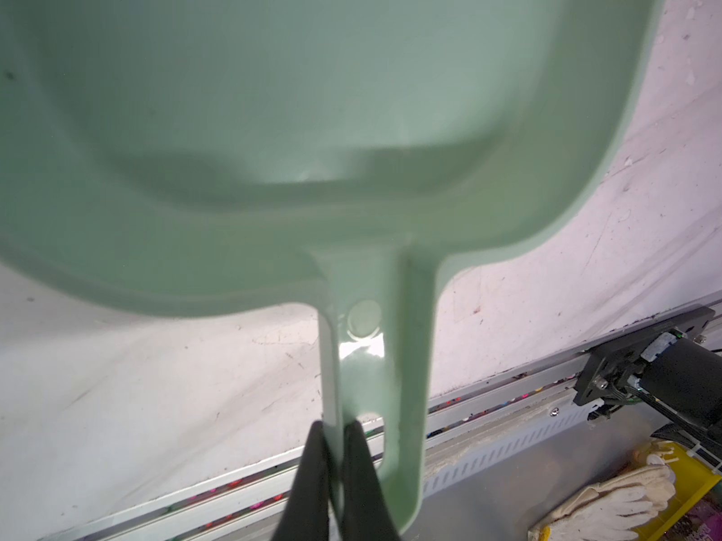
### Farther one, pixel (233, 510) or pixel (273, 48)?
pixel (233, 510)

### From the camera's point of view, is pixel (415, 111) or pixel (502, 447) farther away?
pixel (502, 447)

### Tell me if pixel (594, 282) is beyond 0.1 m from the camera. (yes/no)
Yes.

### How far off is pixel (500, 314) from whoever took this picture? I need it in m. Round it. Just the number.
0.20

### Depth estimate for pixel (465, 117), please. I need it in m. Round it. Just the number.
0.09

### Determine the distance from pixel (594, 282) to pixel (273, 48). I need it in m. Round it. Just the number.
0.26

